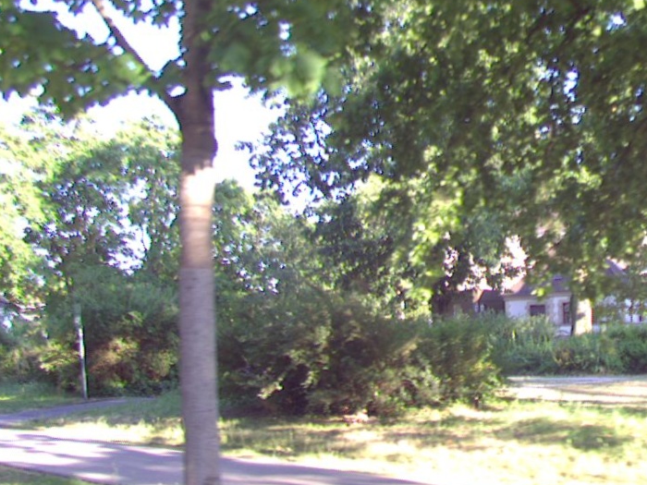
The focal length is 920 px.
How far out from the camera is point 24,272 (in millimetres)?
77635

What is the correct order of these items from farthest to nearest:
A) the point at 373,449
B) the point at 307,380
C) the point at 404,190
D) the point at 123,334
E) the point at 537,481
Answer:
1. the point at 123,334
2. the point at 307,380
3. the point at 404,190
4. the point at 373,449
5. the point at 537,481

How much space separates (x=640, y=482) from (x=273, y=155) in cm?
5358

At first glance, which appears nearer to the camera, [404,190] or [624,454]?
[624,454]

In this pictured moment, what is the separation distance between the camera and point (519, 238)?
392 inches

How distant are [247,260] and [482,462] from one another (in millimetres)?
67299

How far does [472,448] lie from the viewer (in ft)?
31.6

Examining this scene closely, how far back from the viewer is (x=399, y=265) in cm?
1113

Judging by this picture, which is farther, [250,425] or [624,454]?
[250,425]

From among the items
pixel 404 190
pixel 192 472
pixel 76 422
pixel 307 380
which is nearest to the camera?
pixel 192 472

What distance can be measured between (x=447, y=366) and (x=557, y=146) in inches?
147

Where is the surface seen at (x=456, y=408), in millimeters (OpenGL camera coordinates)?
(1817, -2208, -12420)

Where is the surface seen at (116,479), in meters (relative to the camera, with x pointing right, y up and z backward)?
(-2.03, -2.33, -9.57)

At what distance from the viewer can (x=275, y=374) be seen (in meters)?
13.2

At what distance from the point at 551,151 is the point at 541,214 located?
0.70 meters

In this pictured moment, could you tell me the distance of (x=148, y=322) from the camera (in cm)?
2087

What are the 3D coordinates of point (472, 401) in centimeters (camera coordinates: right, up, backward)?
(205, -211, -1242)

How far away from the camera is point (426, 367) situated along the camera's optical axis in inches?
478

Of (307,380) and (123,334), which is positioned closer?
(307,380)

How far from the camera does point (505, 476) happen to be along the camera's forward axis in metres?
8.37

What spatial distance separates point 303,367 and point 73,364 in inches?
396

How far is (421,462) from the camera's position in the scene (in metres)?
9.30

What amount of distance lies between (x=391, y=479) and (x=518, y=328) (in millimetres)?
30417
